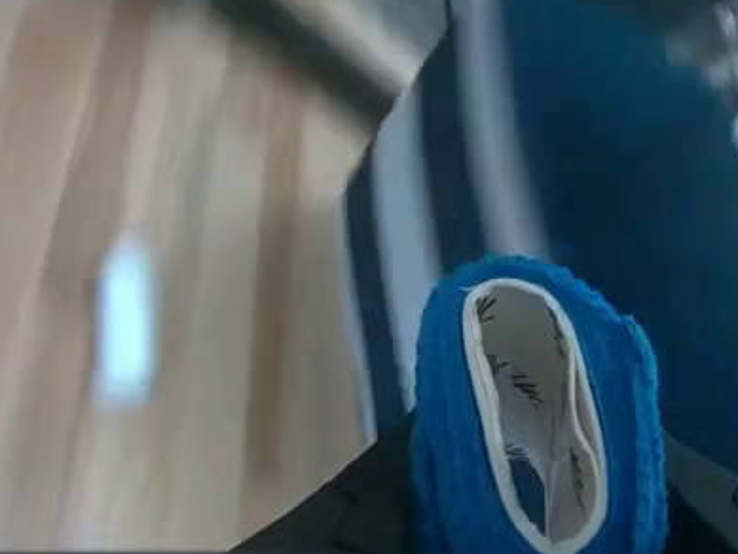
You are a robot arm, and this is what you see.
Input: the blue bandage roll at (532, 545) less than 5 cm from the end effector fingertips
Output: yes
